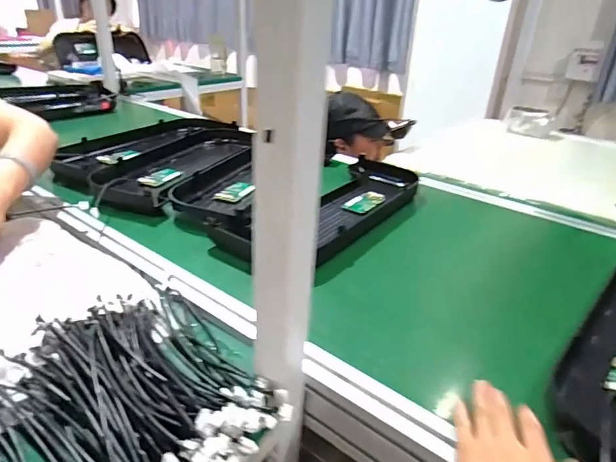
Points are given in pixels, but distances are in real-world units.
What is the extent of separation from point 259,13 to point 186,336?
0.36m

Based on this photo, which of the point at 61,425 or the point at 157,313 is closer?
the point at 61,425

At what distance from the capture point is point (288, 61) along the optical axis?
29.6 cm

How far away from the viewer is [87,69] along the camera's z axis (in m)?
2.14

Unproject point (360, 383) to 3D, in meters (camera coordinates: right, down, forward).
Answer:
(0.057, 0.165, 0.470)

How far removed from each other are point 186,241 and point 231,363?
29.1 centimetres

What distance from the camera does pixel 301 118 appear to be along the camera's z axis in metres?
0.31

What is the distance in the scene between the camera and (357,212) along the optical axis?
828 millimetres

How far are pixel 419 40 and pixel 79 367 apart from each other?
2409 millimetres

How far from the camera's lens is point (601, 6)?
217.1cm

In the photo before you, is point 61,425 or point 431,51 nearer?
point 61,425

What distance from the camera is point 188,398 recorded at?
1.276 feet

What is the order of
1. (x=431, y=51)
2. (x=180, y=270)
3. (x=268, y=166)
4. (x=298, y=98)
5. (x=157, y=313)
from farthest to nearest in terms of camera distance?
(x=431, y=51)
(x=180, y=270)
(x=157, y=313)
(x=268, y=166)
(x=298, y=98)

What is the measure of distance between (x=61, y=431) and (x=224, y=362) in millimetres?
162

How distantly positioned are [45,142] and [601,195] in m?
1.64

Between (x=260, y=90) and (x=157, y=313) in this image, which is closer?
(x=260, y=90)

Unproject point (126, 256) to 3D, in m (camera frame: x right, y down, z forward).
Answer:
(-0.273, 0.038, 0.653)

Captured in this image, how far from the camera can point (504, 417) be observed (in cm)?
39.9

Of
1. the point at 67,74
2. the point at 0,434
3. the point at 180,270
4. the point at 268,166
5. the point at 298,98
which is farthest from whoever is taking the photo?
the point at 67,74

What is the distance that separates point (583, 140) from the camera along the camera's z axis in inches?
59.31

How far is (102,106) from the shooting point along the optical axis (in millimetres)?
1484

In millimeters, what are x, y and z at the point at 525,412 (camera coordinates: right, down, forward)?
(210, 176, 417)

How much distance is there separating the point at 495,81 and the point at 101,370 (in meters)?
2.40
